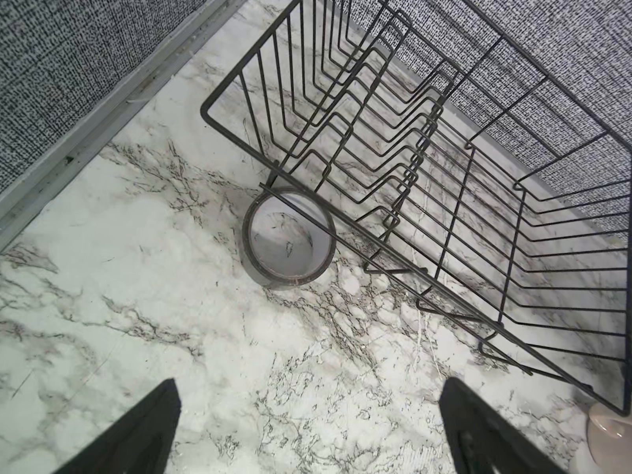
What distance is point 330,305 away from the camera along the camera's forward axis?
11.77 inches

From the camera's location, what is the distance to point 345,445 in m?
0.268

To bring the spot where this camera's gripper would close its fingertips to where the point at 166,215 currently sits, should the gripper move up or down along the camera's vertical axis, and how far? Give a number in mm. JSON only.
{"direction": "up", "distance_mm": 72}

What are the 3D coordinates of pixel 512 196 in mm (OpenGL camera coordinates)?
(322, 61, -450)

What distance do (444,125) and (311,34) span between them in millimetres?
244

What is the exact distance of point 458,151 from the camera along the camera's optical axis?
43.3 centimetres

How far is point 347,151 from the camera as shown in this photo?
1.178ft

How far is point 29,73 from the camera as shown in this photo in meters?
0.234

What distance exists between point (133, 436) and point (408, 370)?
30.6cm

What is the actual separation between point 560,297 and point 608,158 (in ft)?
0.749

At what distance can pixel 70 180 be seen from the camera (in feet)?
0.793

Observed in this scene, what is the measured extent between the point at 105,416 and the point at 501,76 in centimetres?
63.1

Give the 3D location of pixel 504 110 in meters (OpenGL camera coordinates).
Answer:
(0.284, 0.180, -0.417)

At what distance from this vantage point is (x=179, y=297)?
0.247 m

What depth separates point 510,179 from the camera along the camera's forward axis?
1.507ft

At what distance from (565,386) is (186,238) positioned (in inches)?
21.25

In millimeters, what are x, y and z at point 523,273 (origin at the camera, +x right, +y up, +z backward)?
(310, -52, -411)

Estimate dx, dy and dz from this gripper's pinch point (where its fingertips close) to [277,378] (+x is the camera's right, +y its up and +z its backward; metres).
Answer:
(-0.035, -0.081, -0.166)

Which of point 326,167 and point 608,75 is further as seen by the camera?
point 608,75

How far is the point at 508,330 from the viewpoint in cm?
37.7

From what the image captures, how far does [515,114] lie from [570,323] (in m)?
0.323

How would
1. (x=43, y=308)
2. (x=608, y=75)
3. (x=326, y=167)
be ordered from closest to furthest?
(x=43, y=308), (x=326, y=167), (x=608, y=75)

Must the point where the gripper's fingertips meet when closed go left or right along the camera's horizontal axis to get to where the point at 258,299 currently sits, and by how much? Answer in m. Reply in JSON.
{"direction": "left", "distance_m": 0.057}

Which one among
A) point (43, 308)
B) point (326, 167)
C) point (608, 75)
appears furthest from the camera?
point (608, 75)

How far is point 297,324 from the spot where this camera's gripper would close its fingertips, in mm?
190

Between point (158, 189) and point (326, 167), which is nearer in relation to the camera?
point (158, 189)

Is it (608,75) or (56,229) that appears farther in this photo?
(608,75)
